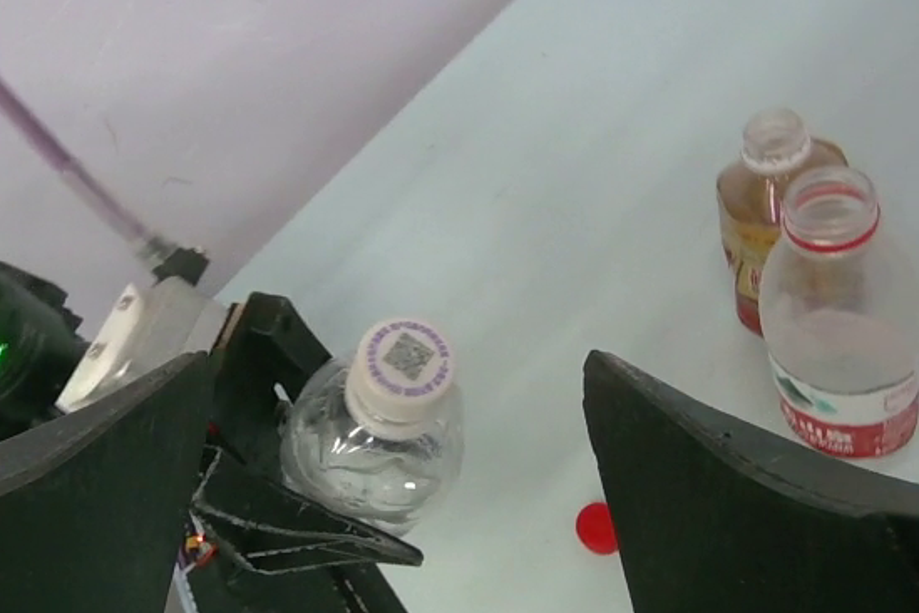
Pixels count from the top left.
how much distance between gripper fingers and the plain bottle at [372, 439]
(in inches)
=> 2.8 inches
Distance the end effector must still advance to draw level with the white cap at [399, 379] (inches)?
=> 0.6 inches
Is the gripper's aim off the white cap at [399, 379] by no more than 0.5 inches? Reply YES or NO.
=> NO
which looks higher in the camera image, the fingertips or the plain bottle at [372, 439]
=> the fingertips
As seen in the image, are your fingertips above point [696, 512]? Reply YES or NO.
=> YES
